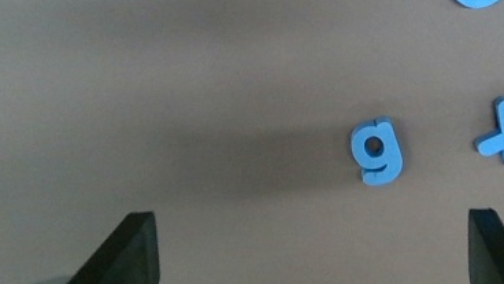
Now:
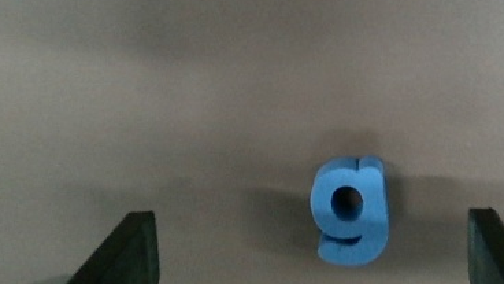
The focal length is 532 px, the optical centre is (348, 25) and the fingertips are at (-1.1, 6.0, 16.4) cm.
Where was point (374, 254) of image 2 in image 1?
[396, 173]
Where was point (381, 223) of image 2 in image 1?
[397, 154]
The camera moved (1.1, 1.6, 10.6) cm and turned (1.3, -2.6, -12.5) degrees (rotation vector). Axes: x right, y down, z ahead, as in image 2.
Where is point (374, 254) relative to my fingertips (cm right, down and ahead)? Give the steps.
Match in image 1: (396, 173)
Lens distortion: small
With the camera's turn undone = (396, 173) rotated by (-1.3, 2.6, 12.5) degrees = (386, 196)
Parallax in y = 196 − 254 = -58 px
Pixels from centre = 196 − 25 = 171 px
Depth = (focal length × move down − pixels from centre × move ahead) / parallax = (532 × 1.6 − 171 × 10.6) / (-58) = (851.2 − 1812.6) / (-58) = -961.4 / (-58) = 16.6 cm
Right of the camera = (x − centre x) × depth / focal length = (374 − 348) × 16.6 / 532 = 0.8 cm
Down from the camera = (y − centre y) × depth / focal length = (254 − 25) × 16.6 / 532 = 7.1 cm
From the fingertips = (right, down, depth) − fingertips = (0.8, 7.1, 16.6) − (-1.1, 6.0, 16.4) = (1.9, 1.1, 0.2) cm
Between the fingers? maybe
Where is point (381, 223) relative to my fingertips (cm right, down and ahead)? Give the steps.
Match in image 1: (397, 154)
Lens distortion: small
With the camera's turn undone = (397, 154) rotated by (-1.3, 2.6, 12.5) degrees = (391, 178)
Parallax in y = 178 − 223 = -45 px
Pixels from centre = 178 − 25 = 153 px
Depth = (focal length × move down − pixels from centre × move ahead) / parallax = (532 × 1.6 − 153 × 10.6) / (-45) = (851.2 − 1621.8) / (-45) = -770.6 / (-45) = 17.1 cm
Right of the camera = (x − centre x) × depth / focal length = (381 − 348) × 17.1 / 532 = 1.1 cm
Down from the camera = (y − centre y) × depth / focal length = (223 − 25) × 17.1 / 532 = 6.4 cm
From the fingertips = (right, down, depth) − fingertips = (1.1, 6.4, 17.1) − (-1.1, 6.0, 16.4) = (2.2, 0.4, 0.7) cm
Between the fingers? maybe
